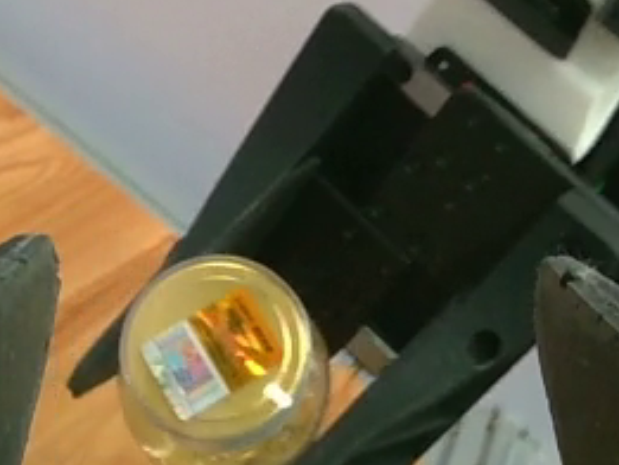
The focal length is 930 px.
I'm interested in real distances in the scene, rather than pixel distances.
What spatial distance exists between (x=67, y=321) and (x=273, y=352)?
441 mm

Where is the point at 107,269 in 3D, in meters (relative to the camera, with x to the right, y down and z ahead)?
(-0.145, 0.025, 0.667)

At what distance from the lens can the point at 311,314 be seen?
287mm

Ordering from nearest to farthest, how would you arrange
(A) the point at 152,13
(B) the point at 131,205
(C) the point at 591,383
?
(C) the point at 591,383, (B) the point at 131,205, (A) the point at 152,13

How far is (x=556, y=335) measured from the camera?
5.48 inches

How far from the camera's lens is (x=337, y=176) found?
0.274m

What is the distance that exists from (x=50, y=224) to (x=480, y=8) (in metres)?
0.484

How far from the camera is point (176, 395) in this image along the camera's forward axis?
0.190 metres

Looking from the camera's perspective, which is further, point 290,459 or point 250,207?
point 250,207

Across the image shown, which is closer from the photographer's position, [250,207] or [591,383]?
[591,383]

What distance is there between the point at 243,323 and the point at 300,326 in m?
0.012

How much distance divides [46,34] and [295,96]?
0.647 meters

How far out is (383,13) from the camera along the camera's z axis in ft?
2.381

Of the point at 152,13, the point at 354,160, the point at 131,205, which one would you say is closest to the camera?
the point at 354,160

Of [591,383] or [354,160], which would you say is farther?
[354,160]

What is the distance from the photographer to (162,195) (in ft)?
2.745

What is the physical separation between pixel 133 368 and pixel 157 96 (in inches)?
25.57

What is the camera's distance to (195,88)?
0.802 metres

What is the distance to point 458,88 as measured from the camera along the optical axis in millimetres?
248

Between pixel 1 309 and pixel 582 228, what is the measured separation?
0.488ft

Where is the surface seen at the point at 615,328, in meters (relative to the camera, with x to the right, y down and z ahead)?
(0.037, 0.011, 0.113)

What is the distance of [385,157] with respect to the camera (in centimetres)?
26.7

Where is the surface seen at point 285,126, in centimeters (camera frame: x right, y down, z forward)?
(-0.6, -2.8, 24.6)
